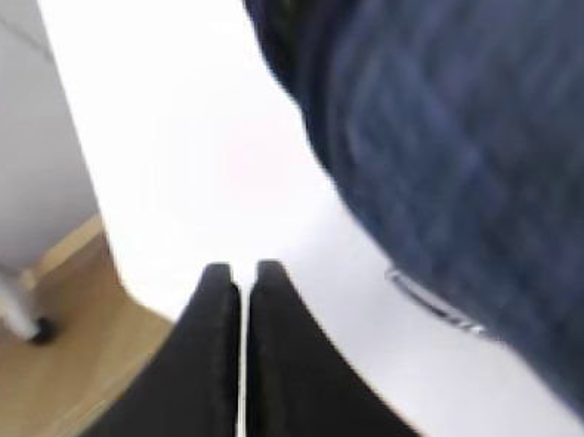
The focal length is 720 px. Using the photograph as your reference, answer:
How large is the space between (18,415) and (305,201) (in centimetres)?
112.2

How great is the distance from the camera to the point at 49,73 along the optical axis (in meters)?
1.00

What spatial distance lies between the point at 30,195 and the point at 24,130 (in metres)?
0.14

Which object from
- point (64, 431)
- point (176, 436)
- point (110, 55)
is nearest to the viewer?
point (176, 436)

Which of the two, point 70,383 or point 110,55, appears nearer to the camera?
point 110,55

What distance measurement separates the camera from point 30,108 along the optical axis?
3.397ft

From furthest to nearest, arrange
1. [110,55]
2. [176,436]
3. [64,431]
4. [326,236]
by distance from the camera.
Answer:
[64,431] > [110,55] > [326,236] > [176,436]

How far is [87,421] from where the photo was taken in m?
1.15

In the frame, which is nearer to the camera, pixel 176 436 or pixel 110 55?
pixel 176 436

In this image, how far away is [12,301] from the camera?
4.163 ft

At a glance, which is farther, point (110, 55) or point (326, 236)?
point (110, 55)

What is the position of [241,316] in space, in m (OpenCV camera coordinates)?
(-0.007, 0.014, 0.102)

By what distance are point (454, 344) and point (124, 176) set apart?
0.612ft

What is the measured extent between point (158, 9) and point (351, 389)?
351 mm

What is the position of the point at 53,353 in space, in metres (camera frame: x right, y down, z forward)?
(-0.414, 0.235, 1.264)

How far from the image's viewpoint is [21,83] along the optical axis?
995 millimetres

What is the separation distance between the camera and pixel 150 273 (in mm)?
308

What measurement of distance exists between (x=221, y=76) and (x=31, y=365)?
3.546 feet

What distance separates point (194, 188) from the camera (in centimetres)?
32.1

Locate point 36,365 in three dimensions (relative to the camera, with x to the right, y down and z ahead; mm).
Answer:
(-448, 257, 1275)

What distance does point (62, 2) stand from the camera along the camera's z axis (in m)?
0.46

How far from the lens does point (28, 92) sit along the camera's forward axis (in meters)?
1.01
